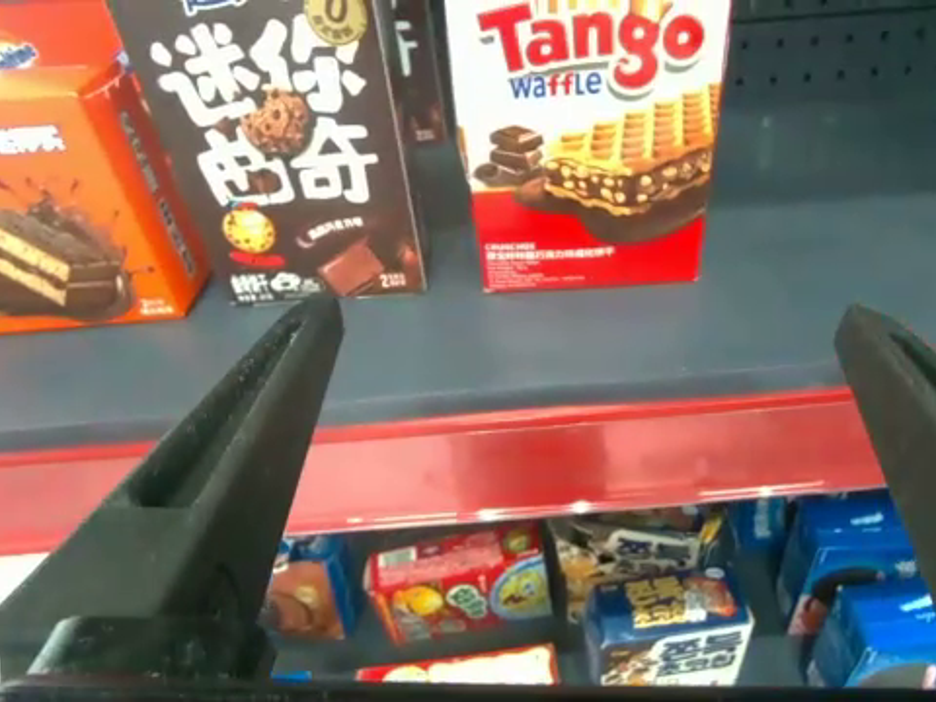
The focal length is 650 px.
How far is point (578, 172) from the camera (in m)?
0.248
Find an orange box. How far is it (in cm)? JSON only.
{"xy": [22, 195], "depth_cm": 24.2}
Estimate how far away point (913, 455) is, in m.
0.099
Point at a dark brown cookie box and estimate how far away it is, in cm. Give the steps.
Pixel: (283, 156)
Edges: (171, 161), (398, 124)
Apparent size = √((398 − 171)² + (161 − 124)²) = 230 px
Actual size ≈ 8.4 cm
Depth = focal length × actual size ÷ apparent size = 650 × 8.4 ÷ 230 = 23.7 cm
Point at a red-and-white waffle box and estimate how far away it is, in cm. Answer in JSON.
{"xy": [591, 137], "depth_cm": 23.9}
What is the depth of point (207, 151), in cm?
23.1
